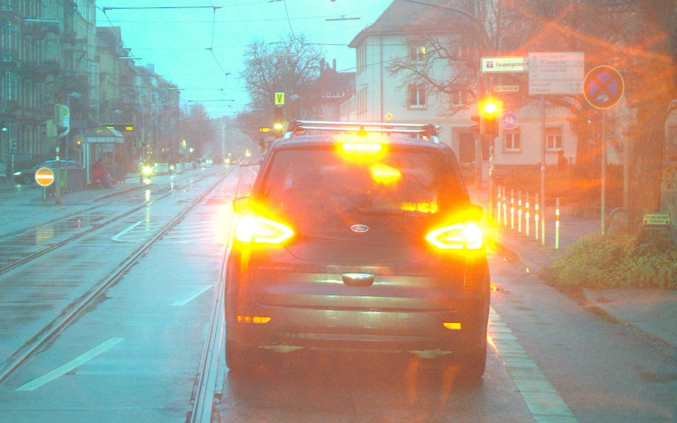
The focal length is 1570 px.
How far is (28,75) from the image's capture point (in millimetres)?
51855

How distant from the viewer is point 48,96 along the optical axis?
5195 centimetres

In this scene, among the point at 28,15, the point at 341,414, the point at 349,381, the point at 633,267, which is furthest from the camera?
the point at 28,15

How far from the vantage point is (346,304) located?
10307 mm

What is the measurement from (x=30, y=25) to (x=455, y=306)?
43.5 meters

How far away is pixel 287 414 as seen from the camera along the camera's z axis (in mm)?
10048

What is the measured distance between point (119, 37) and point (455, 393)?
43.4 meters

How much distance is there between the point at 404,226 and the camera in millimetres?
10338

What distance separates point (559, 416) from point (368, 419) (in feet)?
4.17

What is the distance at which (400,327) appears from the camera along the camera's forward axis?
10.3 meters

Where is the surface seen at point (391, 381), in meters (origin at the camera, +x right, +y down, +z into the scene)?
(0.36, 1.16, 10.79)

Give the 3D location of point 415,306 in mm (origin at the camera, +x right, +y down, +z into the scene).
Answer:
(505, 617, 10291)

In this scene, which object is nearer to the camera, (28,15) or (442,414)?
(442,414)

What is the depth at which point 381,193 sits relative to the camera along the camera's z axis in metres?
10.4

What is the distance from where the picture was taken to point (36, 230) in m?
51.9

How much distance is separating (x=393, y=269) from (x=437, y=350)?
1.96 ft

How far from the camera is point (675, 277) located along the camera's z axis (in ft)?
62.8

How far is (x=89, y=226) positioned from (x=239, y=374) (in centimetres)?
4259

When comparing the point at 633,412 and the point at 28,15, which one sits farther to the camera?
the point at 28,15

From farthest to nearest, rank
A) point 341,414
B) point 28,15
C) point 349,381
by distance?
point 28,15
point 349,381
point 341,414

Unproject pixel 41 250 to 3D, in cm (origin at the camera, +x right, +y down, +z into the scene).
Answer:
(-986, 131, 5206)

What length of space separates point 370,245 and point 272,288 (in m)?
0.71
